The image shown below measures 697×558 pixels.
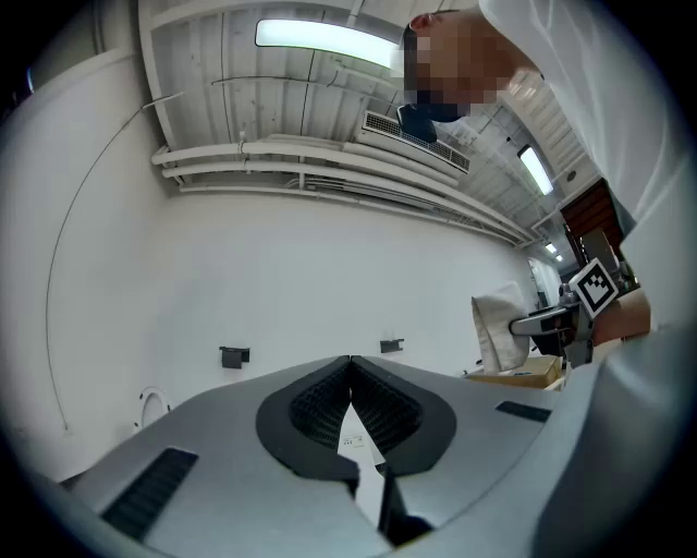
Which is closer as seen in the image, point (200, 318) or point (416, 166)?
point (200, 318)

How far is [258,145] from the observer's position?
113.1cm

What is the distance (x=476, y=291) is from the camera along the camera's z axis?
2043mm

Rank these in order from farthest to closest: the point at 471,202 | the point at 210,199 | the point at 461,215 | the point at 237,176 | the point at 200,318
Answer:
the point at 461,215, the point at 471,202, the point at 237,176, the point at 210,199, the point at 200,318

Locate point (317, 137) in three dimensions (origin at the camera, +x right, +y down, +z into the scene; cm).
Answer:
(-35.2, -158.6, 150.3)

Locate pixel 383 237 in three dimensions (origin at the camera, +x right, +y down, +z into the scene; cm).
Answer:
(42.4, -49.1, 190.7)

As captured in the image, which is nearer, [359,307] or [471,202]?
[359,307]

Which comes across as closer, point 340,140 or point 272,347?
point 272,347

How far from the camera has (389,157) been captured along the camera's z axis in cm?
148.6

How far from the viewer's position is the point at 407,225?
213.6 centimetres

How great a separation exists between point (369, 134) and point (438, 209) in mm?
1666

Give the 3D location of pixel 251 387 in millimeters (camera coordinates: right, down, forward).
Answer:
(-47, 53, 63)

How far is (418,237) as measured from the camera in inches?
82.83

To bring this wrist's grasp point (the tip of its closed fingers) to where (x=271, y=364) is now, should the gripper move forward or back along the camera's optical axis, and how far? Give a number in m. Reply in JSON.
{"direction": "forward", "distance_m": 0.982}

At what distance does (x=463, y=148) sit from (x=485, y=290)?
208.3 centimetres

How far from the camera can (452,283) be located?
1.946 meters

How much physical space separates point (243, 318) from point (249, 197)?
138.9 centimetres

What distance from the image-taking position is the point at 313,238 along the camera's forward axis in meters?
1.633

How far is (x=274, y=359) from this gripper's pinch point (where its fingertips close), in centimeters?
128.6

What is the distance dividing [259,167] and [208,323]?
4.983ft

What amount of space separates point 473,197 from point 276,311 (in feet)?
11.248

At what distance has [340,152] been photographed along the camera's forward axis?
1337 mm

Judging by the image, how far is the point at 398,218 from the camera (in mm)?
2131

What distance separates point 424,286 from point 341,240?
3.511 feet

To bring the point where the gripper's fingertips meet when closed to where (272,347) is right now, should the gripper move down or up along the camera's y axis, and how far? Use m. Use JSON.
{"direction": "down", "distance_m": 0.482}

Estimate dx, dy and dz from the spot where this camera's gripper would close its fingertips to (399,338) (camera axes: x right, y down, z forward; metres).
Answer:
(0.466, 0.516, 1.338)

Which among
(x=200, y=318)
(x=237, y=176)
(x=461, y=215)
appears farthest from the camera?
(x=461, y=215)
